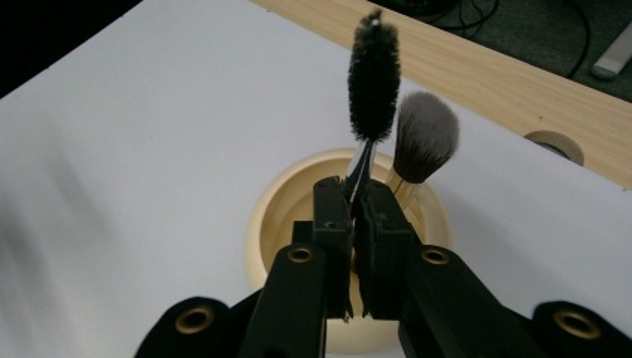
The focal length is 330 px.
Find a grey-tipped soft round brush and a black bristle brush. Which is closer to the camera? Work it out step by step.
Grey-tipped soft round brush: pixel (425, 136), depth ≈ 11.1 cm
Black bristle brush: pixel (373, 73), depth ≈ 8.0 cm
Compare the depths: 8.0 < 11.1
Answer: black bristle brush
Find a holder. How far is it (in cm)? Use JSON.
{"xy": [275, 217], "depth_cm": 17.4}
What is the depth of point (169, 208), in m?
0.301
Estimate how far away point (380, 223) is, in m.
0.079
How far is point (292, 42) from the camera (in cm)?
37.1
